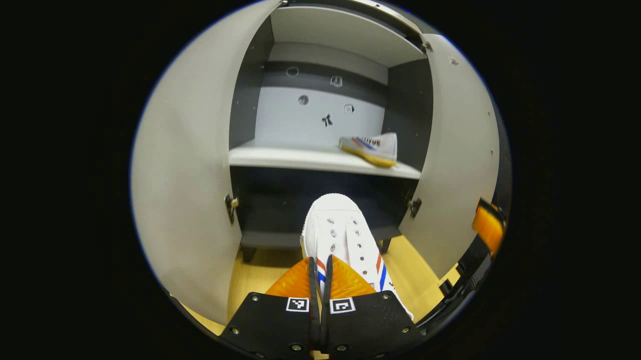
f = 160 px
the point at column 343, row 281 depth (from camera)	93 millimetres
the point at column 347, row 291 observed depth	80 millimetres
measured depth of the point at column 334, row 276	98 millimetres
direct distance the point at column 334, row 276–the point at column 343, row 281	8 millimetres
